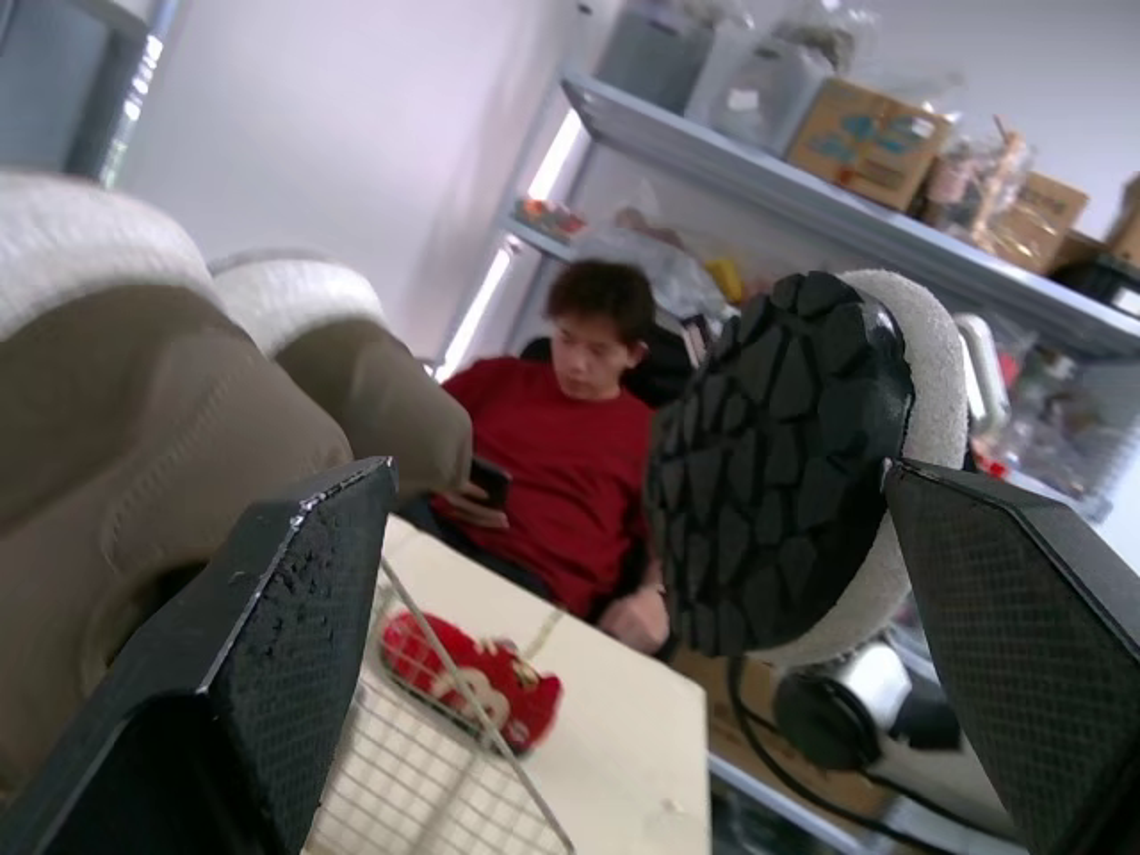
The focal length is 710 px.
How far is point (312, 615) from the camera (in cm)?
7.4
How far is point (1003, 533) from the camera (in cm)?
7.5
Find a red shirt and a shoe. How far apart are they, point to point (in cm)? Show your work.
Red shirt: at (560, 490), depth ≈ 119.8 cm
Shoe: at (521, 699), depth ≈ 52.1 cm
Offset in the image plane ≈ 9.5 cm
Depth offset = 119.8 - 52.1 = 67.7 cm
Straight-line distance = sqrt(offset in the image plane^2 + depth offset^2) = sqrt(9.5^2 + 67.7^2) = 68.4 cm
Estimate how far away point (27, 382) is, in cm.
12.9
